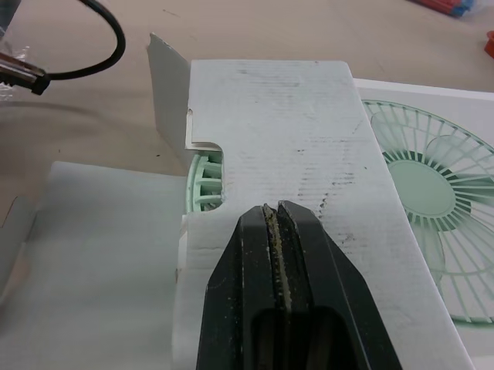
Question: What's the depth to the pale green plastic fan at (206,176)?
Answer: I'd estimate 11.8 centimetres.

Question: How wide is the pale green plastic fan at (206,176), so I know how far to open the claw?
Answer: Close to 1.3 centimetres.

